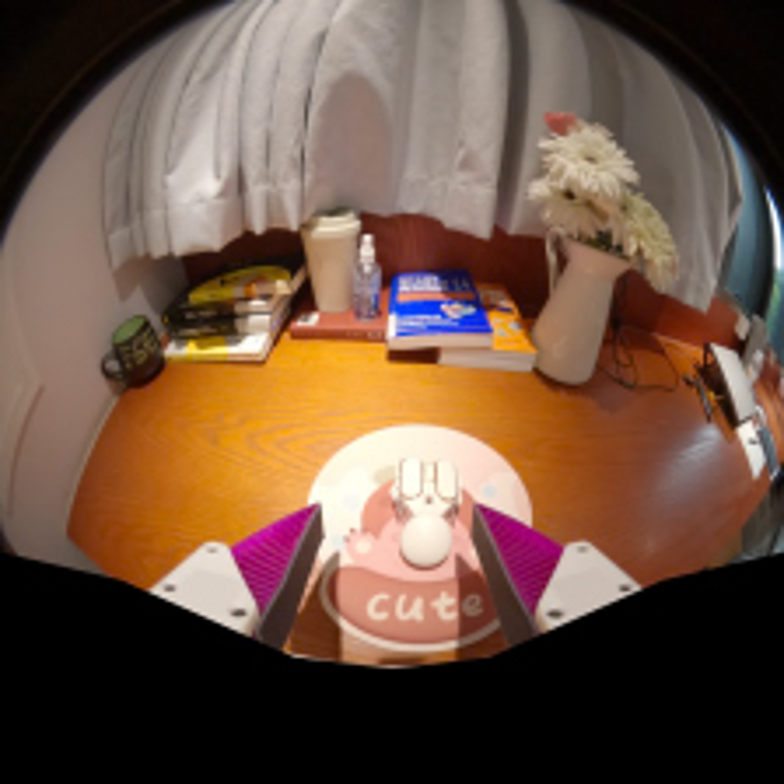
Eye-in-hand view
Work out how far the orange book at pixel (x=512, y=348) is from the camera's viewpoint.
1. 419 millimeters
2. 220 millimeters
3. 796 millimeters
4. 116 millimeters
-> 1
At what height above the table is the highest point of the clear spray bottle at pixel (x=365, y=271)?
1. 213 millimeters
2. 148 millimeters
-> 2
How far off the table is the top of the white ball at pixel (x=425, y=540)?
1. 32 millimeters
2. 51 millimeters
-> 1
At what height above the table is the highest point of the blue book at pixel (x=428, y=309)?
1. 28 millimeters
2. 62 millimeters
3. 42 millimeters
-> 2
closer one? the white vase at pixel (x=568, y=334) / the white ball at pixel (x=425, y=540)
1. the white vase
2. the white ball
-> 2
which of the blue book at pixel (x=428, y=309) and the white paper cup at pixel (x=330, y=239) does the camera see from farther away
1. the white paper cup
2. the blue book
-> 2
